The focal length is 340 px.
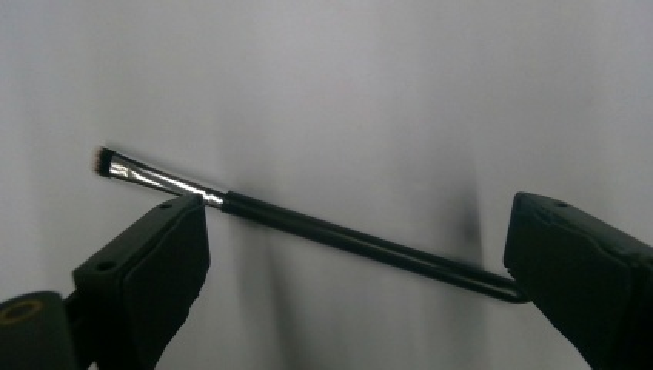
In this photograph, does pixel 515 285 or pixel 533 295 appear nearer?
pixel 533 295

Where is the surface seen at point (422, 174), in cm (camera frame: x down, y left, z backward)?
(-0.3, -3.2, -11.1)

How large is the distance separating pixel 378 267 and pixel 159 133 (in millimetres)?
87

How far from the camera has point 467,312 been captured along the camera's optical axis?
0.369 feet

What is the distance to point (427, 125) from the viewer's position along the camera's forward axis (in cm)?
10.9

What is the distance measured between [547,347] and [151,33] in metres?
0.17

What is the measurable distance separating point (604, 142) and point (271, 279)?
11.8 centimetres

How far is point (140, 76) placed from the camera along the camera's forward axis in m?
0.11

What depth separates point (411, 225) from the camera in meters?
0.11

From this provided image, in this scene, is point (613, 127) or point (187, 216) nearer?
point (187, 216)

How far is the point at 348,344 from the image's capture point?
4.55 inches

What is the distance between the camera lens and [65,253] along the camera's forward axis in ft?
0.39

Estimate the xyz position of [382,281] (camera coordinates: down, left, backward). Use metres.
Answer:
(0.033, -0.019, -0.113)

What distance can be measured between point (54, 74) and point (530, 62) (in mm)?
159

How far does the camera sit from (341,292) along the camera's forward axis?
0.12 meters

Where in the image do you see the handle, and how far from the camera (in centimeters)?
(324, 232), 11.1 centimeters

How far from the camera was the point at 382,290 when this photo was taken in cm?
11.4

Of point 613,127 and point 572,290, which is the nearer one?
point 572,290
